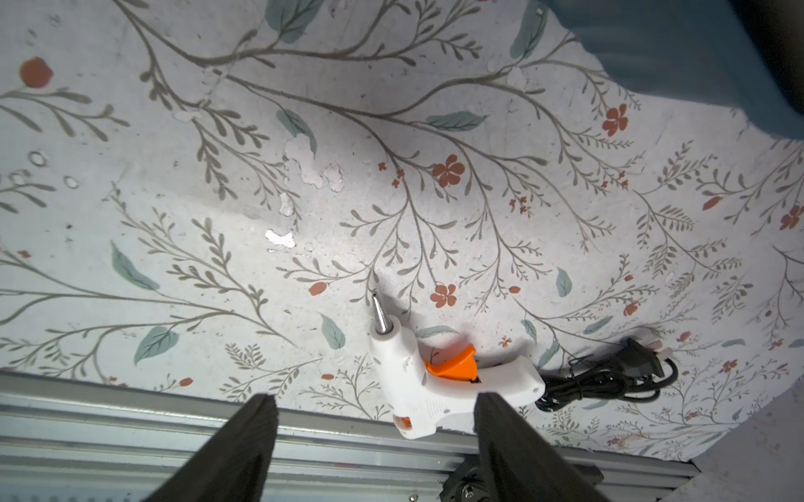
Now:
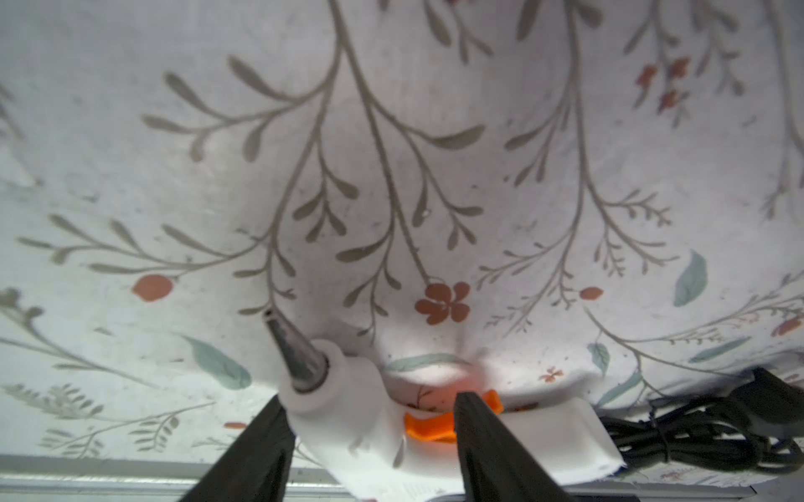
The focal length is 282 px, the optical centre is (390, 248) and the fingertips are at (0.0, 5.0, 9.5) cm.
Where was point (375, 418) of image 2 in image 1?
[413, 352]
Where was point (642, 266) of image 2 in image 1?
[535, 275]
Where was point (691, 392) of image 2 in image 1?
[594, 357]
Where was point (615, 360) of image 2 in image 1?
[539, 331]
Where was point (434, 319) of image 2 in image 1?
[439, 305]
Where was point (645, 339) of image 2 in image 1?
[552, 317]
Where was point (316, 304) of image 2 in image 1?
[385, 296]
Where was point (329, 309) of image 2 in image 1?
[391, 299]
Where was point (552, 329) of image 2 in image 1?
[499, 311]
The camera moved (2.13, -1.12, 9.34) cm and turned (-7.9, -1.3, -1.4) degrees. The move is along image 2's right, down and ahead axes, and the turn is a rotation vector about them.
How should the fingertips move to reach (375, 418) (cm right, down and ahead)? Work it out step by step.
Same point in image 1: (413, 352)
Lens distortion: small
Without the rotation = (413, 352) rotated by (7.9, 1.3, 1.4) degrees = (416, 310)
Parallax in y = 310 - 418 = -108 px
Pixels from centre = 310 - 248 = 62 px
Depth = (focal length * move down - pixels from centre * move ahead) / parallax = (282 * (-1.12) - 62 * 9.34) / (-108) = (-315.84 - 579.08) / (-108) = -894.92 / (-108) = 8.3 cm
Right of the camera: about -0.4 cm
Down from the camera: about 4.7 cm
From the fingertips = (right, down, depth) - fingertips = (-0.4, 4.7, 8.3) - (0.0, 5.0, 9.5) = (-0.4, -0.3, -1.2) cm
If I closed now, would that point be between the fingertips? yes
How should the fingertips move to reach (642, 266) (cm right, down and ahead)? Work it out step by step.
Same point in image 1: (535, 275)
Lens distortion: small
Without the rotation = (535, 275) rotated by (7.9, 1.3, 1.4) degrees = (542, 240)
Parallax in x = 542 - 642 = -100 px
Pixels from centre = 542 - 390 = 152 px
Depth = (focal length * move right - pixels from centre * move ahead) / parallax = (282 * 2.13 - 152 * 9.34) / (-100) = (600.66 - 1419.68) / (-100) = -819.02 / (-100) = 8.2 cm
Right of the camera = (x - centre x) * depth / focal length = (642 - 390) * 8.2 / 282 = 7.3 cm
Down from the camera = (y - centre y) * depth / focal length = (266 - 248) * 8.2 / 282 = 0.5 cm
From the fingertips = (right, down, depth) - fingertips = (7.3, 0.5, 8.2) - (0.0, 5.0, 9.5) = (7.3, -4.5, -1.3) cm
If I closed now, would that point be between the fingertips? no
